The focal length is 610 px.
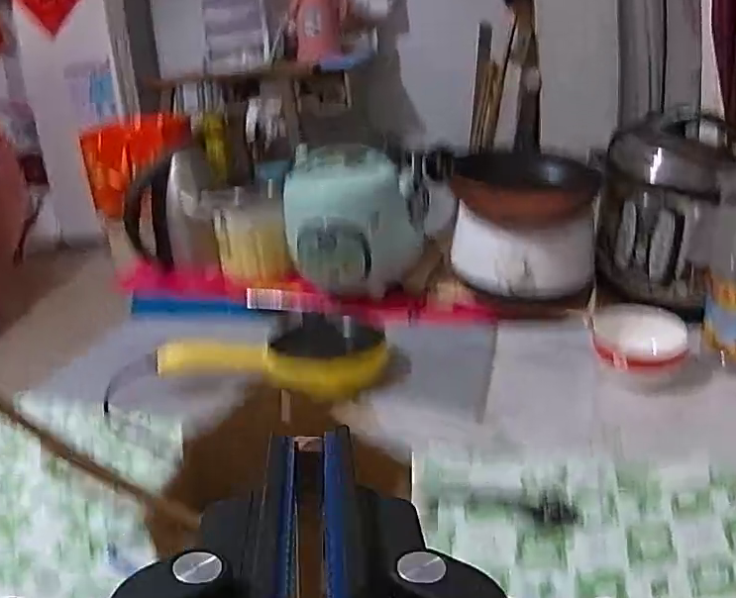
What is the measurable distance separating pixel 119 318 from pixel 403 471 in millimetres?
1806

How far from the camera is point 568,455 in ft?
1.816

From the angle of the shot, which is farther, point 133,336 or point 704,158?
point 133,336

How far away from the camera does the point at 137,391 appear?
70.8cm

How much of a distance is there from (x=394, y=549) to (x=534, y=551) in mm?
405

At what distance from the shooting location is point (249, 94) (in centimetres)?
208.4

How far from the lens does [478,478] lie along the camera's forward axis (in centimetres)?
53.2

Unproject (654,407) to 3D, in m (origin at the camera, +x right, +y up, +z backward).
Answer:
(0.319, -0.119, -0.616)

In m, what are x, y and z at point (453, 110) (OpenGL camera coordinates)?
(0.347, 0.747, -2.337)

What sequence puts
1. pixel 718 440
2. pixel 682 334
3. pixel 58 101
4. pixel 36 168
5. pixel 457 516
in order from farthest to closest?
pixel 36 168
pixel 58 101
pixel 682 334
pixel 718 440
pixel 457 516

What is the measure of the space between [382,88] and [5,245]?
1.563 meters

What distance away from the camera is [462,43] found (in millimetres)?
2202

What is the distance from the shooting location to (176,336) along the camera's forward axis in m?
0.908

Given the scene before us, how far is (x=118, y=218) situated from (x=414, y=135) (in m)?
1.201

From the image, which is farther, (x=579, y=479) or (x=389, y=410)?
(x=389, y=410)

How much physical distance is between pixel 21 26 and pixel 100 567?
254.6cm

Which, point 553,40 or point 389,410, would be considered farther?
point 553,40

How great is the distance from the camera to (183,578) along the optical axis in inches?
3.00

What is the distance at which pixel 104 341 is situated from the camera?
2.932ft

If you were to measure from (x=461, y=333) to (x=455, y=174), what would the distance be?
0.733 ft

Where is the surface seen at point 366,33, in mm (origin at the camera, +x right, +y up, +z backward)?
(7, 995, -2137)

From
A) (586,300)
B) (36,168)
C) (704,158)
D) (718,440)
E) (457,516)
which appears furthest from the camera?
(36,168)

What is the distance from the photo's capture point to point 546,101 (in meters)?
2.078
